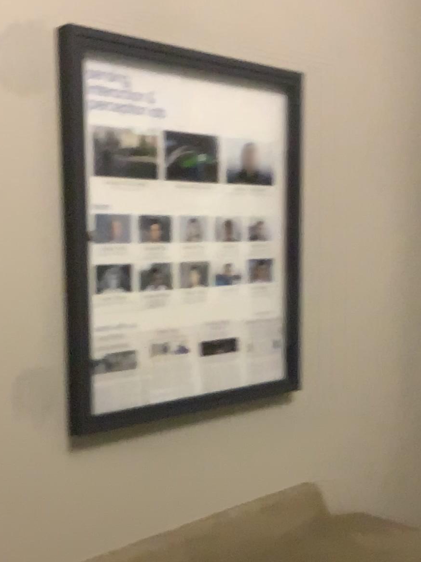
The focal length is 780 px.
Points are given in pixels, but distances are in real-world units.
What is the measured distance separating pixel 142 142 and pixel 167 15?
408 mm

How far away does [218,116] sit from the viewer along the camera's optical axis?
2.56 m

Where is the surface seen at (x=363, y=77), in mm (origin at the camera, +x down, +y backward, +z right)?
(-804, -3127, 603)

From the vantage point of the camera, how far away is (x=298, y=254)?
287cm

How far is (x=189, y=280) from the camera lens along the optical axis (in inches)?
98.5

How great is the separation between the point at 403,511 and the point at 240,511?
1.12 metres

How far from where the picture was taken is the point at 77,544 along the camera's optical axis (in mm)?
2242

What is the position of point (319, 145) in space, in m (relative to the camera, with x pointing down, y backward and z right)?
(-0.50, -2.95, 0.41)

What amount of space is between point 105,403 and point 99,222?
0.53 meters

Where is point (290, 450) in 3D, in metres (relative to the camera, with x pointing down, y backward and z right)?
(0.63, -2.90, 0.30)

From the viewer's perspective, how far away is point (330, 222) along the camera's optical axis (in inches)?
119

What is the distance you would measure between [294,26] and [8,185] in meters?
1.31

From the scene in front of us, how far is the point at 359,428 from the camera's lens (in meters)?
3.19

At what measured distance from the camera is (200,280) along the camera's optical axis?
254 centimetres

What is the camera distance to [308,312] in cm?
294

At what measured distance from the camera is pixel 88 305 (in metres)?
2.23
